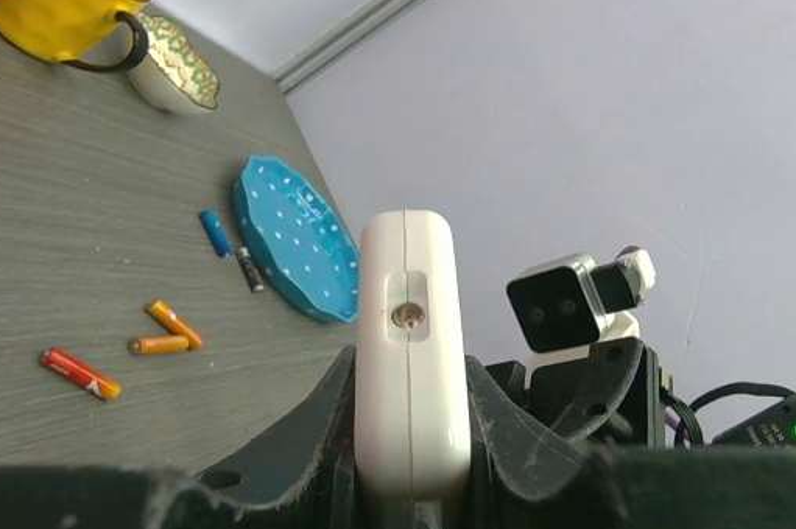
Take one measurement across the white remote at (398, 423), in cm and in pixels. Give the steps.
Physical size ≈ 1.6 cm
Endpoints: (355, 423), (468, 423)
Size in pixels = 468 - 355 = 113 px
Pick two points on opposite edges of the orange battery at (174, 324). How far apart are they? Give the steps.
Physical size ≈ 4.1 cm
Endpoints: (152, 304), (197, 346)
Size in pixels = √((197 - 152)² + (346 - 304)²) = 62 px
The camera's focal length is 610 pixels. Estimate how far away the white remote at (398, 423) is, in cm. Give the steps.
Depth = focal length × physical size / size in pixels = 610 × 1.6 / 113 = 8.6 cm
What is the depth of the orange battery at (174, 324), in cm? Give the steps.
Depth = focal length × physical size / size in pixels = 610 × 4.1 / 62 = 40.3 cm
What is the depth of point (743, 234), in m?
0.704
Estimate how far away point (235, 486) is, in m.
0.076
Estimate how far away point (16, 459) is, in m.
0.278
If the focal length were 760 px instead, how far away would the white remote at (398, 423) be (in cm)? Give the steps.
Depth = focal length × physical size / size in pixels = 760 × 1.6 / 113 = 10.8 cm
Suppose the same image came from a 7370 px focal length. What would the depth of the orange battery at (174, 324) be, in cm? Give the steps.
Depth = focal length × physical size / size in pixels = 7370 × 4.1 / 62 = 487.4 cm
